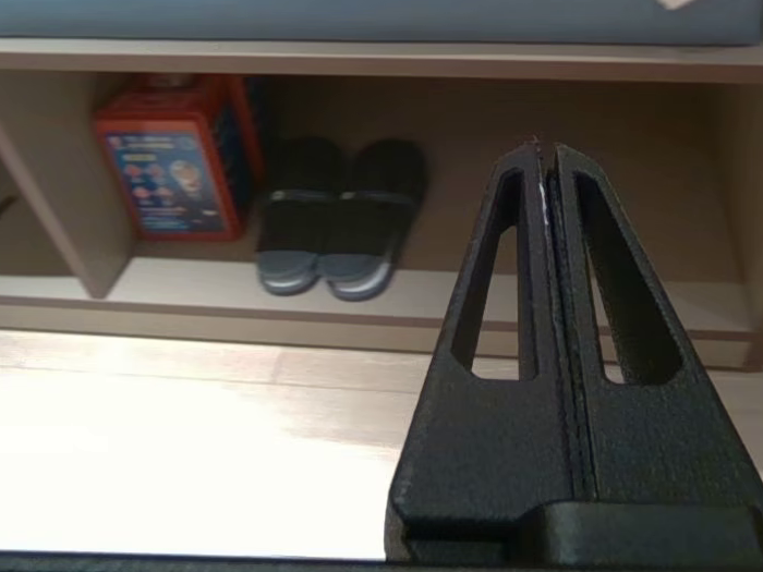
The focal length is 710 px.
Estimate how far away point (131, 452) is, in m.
0.805
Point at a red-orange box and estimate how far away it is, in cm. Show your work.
Location: (168, 126)
Edge pixels: (154, 86), (200, 238)
Span in pixels = sqrt((200 - 154)**2 + (238 - 86)**2) = 159 px
Actual span ~ 20.2 cm
Depth = focal length * actual span / span in pixels = 710 * 20.2 / 159 = 90.2 cm
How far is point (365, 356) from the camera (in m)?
0.892
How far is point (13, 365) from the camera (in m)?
0.894
